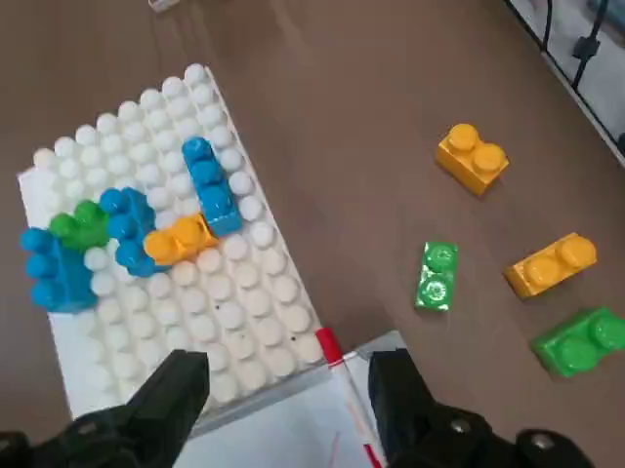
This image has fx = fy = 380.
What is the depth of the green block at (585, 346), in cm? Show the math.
Real size: about 4.3 cm
Opposite edges: (570, 320), (596, 365)
Size in the image = sqrt((596 - 570)^2 + (365 - 320)^2) = 52 px
Depth = focal length * real size / size in the image = 380 * 4.3 / 52 = 31.4 cm
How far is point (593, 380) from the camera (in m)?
0.340
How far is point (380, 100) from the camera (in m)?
0.439
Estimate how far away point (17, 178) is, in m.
0.512
